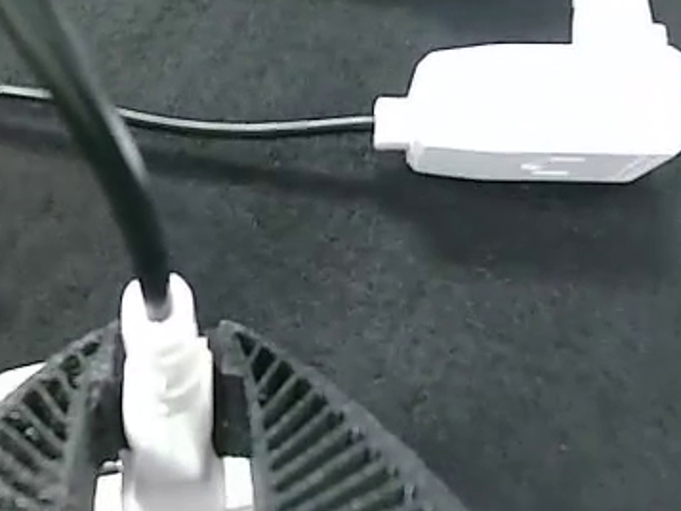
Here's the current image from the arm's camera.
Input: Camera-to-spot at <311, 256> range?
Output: Approximately 0.178 m.
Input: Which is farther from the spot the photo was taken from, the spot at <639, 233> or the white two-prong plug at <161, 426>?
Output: It would be the spot at <639, 233>.
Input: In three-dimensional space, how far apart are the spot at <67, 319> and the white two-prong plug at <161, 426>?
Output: Around 0.061 m, point to point.
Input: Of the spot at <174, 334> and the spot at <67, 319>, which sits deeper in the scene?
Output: Looks like the spot at <67, 319>.
